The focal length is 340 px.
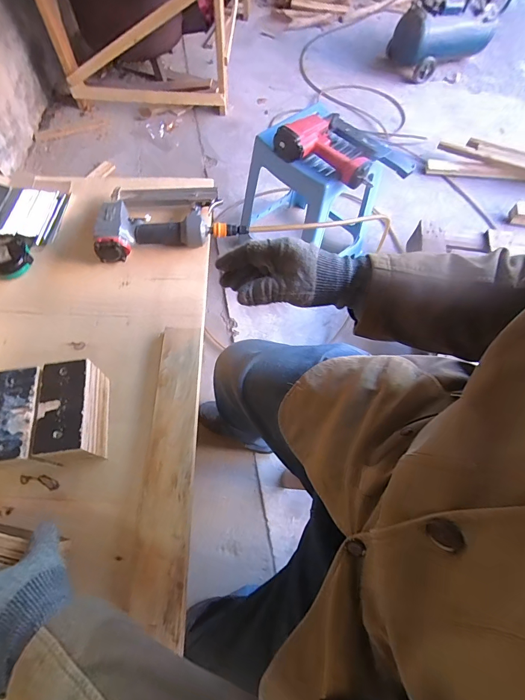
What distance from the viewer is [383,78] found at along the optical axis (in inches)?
66.58

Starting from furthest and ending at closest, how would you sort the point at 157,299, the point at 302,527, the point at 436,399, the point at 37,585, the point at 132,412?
1. the point at 302,527
2. the point at 157,299
3. the point at 132,412
4. the point at 436,399
5. the point at 37,585

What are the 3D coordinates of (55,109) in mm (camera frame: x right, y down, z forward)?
(-1034, -1193, 1601)

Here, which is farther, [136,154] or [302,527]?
[136,154]

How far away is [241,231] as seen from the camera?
2.140 ft

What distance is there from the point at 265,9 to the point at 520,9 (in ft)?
4.38

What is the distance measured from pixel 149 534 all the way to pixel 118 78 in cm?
222.9

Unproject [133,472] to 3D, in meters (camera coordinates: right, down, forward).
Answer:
(-0.177, 0.165, 0.459)

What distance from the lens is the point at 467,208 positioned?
1.49 meters

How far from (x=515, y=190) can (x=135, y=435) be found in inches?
72.30

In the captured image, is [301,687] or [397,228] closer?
[301,687]

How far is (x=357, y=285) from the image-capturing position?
1.285 ft

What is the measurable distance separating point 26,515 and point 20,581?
0.16 meters

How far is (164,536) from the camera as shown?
0.42m

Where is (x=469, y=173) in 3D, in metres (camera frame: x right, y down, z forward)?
(0.879, -0.760, 1.533)

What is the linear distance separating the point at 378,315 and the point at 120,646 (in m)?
0.40

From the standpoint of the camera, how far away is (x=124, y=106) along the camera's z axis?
1.62m

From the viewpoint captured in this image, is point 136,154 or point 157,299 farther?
point 136,154

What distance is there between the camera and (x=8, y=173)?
4.498 ft

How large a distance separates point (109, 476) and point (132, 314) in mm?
265

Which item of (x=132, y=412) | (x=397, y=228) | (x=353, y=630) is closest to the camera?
(x=353, y=630)

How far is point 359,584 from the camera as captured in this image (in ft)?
1.26

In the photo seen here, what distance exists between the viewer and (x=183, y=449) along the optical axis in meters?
0.48
